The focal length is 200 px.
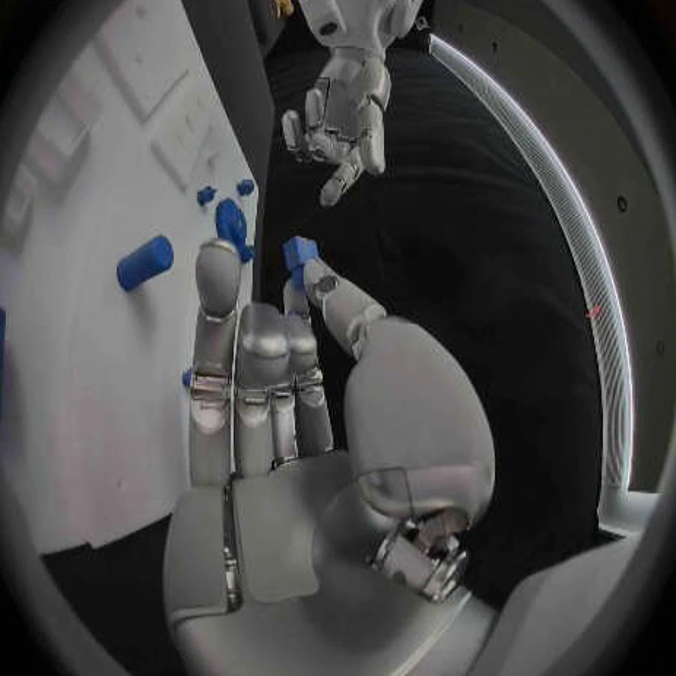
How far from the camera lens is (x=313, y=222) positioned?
0.832m

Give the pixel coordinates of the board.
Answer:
[91,356]

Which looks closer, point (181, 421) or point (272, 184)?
point (181, 421)

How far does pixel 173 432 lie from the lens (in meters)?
0.104

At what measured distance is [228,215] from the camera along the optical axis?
208 millimetres

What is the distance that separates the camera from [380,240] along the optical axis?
778 mm

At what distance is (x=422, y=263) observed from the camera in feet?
2.430

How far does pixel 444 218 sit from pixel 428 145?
494mm

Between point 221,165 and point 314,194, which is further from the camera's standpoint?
point 314,194

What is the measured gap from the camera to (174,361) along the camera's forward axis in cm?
11.9

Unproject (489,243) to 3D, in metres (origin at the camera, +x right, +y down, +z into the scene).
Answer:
(0.728, -0.363, 0.740)

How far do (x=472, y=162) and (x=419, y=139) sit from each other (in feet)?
1.128

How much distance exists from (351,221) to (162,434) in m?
0.872

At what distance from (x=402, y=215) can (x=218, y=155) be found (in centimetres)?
79.0

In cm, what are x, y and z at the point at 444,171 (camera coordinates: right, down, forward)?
(58.9, -73.0, 84.5)

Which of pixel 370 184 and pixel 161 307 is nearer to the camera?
pixel 161 307

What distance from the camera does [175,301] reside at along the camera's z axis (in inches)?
5.03

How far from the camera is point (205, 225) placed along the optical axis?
0.178 metres

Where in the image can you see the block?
(298, 253)
